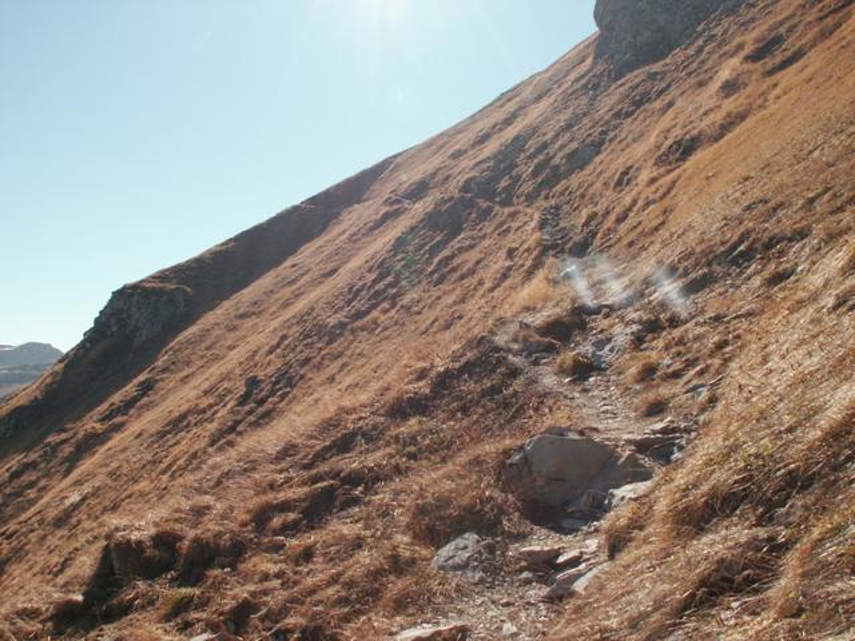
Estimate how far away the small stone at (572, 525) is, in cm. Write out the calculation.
Edges: (560, 524), (587, 524)
Physical size ~ 39.2 cm
Size in the image = 587 - 560 = 27 px
Focal length ~ 560 px
Distance = focal length * physical size / size in the image = 560 * 39.2 / 27 = 813.0 cm
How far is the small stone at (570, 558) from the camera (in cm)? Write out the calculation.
Edges: (553, 563), (584, 554)
Physical size ~ 40.4 cm
Size in the image = sqrt((584 - 553)**2 + (563 - 554)**2) = 32 px
Distance = focal length * physical size / size in the image = 560 * 40.4 / 32 = 707.0 cm
